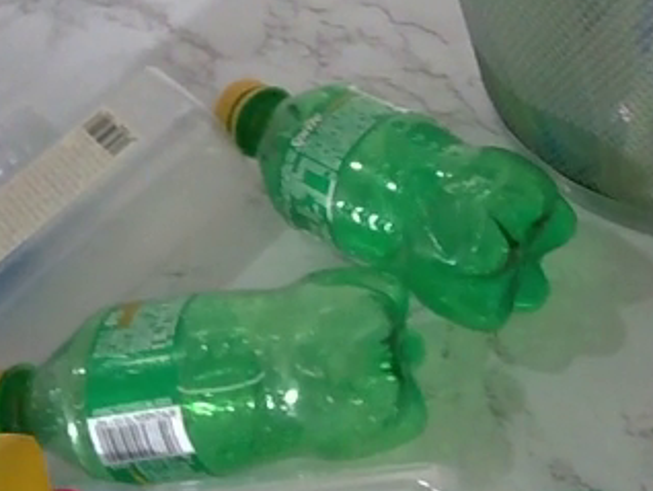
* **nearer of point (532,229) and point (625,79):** point (625,79)
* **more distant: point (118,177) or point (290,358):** point (118,177)
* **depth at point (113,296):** 36.2 centimeters
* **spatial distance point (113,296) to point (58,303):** 2.3 centimeters
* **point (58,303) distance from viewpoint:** 34.7 centimeters
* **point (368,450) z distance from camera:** 26.3 centimeters
